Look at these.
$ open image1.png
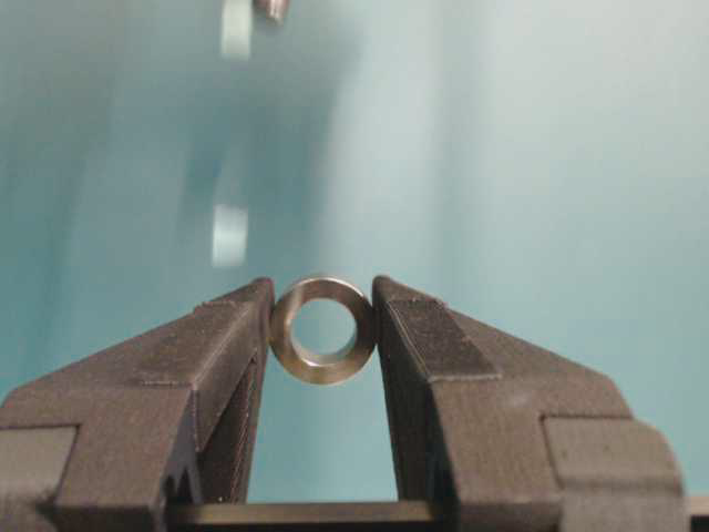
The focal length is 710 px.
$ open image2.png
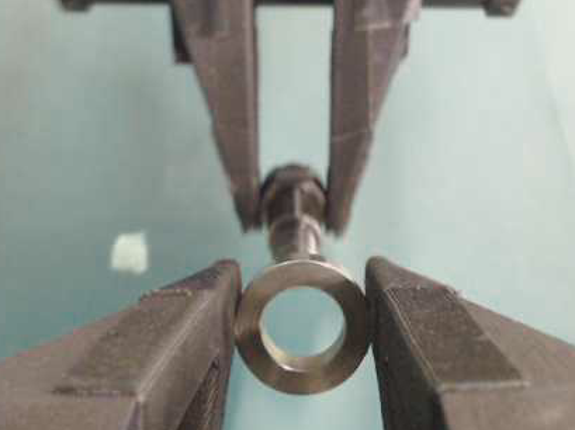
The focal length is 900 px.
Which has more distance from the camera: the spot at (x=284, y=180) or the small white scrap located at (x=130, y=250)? the small white scrap located at (x=130, y=250)
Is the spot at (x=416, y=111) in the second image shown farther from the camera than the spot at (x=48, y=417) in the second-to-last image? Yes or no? yes
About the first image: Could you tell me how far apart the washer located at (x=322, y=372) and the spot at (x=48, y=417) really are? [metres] 0.086 metres
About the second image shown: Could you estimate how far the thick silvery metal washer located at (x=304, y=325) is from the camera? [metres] 0.315 metres
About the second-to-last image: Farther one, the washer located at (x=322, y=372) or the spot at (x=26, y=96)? the spot at (x=26, y=96)
